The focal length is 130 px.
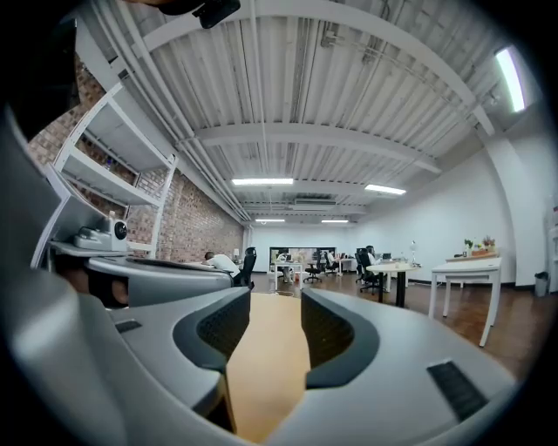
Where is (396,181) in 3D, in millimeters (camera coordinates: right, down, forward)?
(3268, -1170, 2866)

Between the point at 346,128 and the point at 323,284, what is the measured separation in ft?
12.691

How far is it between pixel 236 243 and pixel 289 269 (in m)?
2.373

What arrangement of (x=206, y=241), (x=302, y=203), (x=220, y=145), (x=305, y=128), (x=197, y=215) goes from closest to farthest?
(x=305, y=128)
(x=220, y=145)
(x=197, y=215)
(x=206, y=241)
(x=302, y=203)

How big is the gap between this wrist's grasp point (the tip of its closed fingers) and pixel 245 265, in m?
2.300

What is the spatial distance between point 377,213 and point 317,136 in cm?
369.0

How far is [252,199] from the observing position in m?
4.372

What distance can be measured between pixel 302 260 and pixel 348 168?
10.674ft

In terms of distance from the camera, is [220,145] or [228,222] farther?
[228,222]

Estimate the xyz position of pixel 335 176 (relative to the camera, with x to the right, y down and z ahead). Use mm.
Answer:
(1377, -1159, 2989)

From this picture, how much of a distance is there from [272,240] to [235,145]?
330.2 cm

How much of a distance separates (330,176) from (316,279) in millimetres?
3363

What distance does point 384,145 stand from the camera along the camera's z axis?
1670 millimetres

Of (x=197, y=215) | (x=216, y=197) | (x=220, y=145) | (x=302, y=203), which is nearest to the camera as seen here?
(x=220, y=145)

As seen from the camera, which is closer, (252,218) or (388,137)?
(388,137)

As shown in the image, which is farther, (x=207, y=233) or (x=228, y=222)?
(x=228, y=222)

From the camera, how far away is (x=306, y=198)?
13.596 ft

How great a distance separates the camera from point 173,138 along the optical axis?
58.90 inches

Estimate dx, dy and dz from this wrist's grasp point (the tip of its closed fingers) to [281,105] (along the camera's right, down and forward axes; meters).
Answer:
(0.033, -1.632, 1.309)

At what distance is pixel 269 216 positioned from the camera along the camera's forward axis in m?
4.707

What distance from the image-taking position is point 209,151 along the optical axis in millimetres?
2172

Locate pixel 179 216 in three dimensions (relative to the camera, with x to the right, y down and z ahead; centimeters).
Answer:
(-171.0, -11.9, 193.3)

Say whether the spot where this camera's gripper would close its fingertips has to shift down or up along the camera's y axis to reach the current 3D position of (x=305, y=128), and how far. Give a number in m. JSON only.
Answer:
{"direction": "up", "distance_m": 1.438}

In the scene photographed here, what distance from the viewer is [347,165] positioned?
257.3cm

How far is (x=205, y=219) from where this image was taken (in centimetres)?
281.7

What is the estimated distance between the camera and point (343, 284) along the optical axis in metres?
3.403

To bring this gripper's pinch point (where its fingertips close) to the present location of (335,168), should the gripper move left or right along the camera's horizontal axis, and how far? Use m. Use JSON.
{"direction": "right", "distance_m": 1.266}
